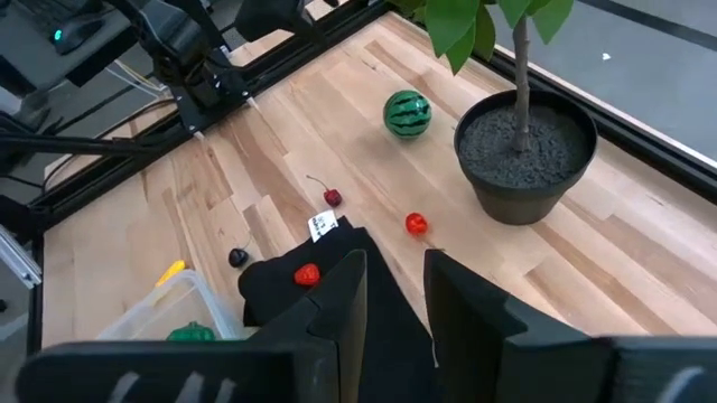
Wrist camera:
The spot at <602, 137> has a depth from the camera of 0.417 m.
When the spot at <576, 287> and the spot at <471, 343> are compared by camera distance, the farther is the spot at <576, 287>.
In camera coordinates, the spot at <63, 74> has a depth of 0.815 m.
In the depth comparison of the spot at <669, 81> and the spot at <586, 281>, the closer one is the spot at <586, 281>.
